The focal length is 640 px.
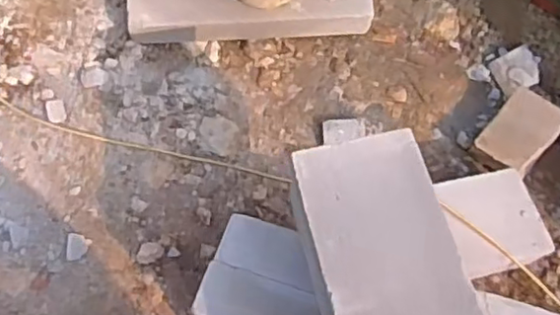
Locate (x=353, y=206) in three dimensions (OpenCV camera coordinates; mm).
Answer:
(107, 72, 955)

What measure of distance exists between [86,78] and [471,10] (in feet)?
3.233

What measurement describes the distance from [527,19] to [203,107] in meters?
0.818

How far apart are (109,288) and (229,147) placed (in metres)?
0.413

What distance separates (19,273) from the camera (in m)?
1.353

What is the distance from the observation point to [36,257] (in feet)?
4.495

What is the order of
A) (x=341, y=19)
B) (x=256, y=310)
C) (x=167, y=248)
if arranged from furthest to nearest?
(x=341, y=19) → (x=167, y=248) → (x=256, y=310)

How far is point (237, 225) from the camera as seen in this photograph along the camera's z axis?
1168mm

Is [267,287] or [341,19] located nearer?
[267,287]

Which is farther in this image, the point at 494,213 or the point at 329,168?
the point at 494,213

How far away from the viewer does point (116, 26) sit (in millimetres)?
1585

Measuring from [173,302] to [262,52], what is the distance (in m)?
0.643

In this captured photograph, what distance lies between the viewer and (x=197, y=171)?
147.8cm

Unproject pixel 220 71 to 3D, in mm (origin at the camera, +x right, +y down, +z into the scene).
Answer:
(-148, -211, 1572)

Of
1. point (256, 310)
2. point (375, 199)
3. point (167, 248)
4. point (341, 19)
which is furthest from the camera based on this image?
point (341, 19)

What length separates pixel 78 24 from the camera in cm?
159.2

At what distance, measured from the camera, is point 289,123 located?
1.541 metres

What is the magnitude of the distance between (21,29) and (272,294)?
0.978 m

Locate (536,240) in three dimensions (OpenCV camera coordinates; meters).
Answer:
(0.542, 0.175, 1.401)

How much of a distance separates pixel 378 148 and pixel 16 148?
0.900 metres

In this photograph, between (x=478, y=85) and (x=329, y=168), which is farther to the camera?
(x=478, y=85)

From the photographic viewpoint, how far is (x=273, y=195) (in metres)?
1.477

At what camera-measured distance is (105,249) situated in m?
1.381
